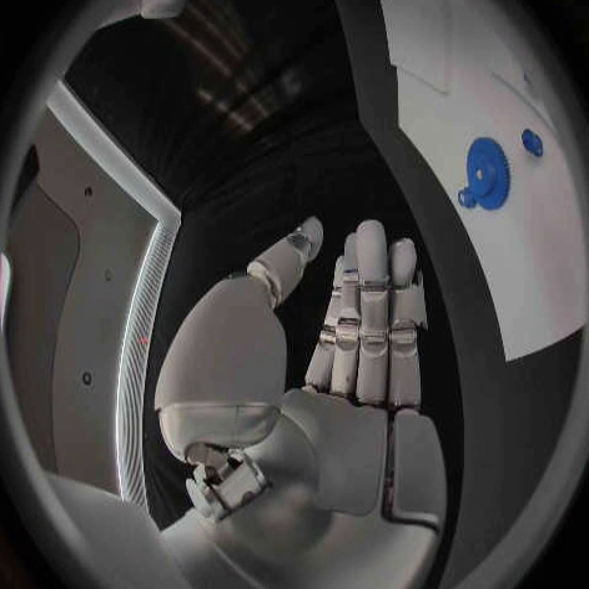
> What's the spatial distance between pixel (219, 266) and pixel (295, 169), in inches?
27.0 inches.
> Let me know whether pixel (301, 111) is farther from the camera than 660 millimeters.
Yep.
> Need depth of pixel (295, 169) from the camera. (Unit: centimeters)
95.8 centimeters.
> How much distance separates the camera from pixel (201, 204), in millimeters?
1316 millimeters.
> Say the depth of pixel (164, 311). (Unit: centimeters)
116.5 centimeters.
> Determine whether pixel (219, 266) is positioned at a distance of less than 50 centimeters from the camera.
Nope.
